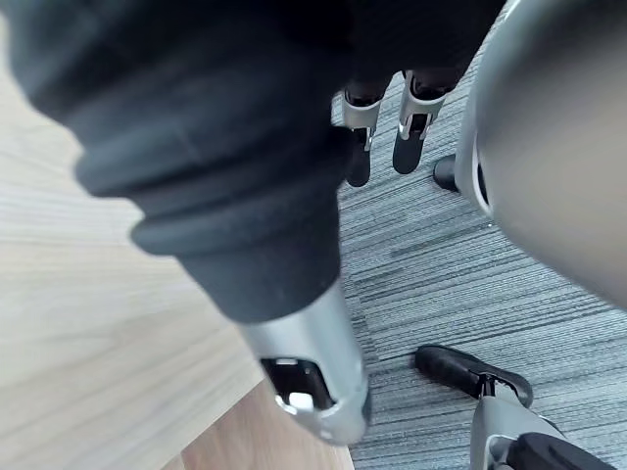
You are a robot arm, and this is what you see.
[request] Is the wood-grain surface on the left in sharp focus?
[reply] No, the wood-grain surface on the left looks soft and blurry.
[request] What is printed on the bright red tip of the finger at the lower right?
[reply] The tip is black, not red.
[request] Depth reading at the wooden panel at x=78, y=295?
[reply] 21.6 cm.
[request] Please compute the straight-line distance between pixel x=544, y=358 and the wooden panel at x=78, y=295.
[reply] 66.7 cm.
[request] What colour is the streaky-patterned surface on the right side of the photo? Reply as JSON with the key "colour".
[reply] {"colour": "grey"}
